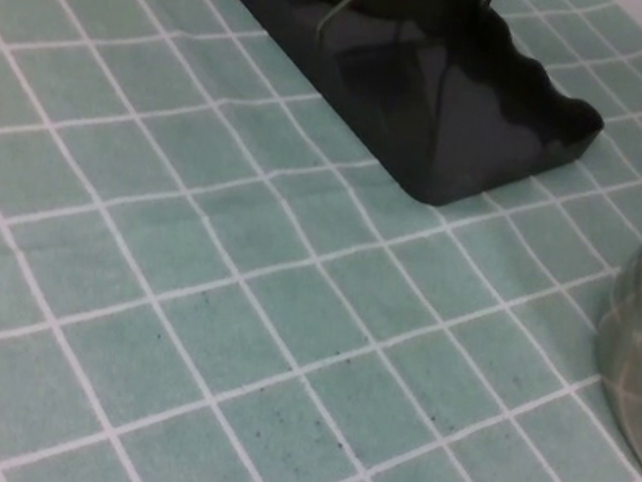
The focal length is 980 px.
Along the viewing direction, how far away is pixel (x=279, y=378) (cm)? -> about 37.1cm
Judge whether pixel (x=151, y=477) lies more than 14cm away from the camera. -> yep
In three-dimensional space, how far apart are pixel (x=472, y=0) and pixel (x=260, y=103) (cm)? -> about 14.3cm
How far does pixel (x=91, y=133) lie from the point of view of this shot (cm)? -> about 42.1cm
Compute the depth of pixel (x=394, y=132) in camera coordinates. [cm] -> about 48.1cm
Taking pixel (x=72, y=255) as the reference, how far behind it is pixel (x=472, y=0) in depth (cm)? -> about 16.9cm
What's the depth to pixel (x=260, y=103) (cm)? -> about 47.7cm
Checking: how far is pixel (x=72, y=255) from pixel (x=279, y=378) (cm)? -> about 9.2cm
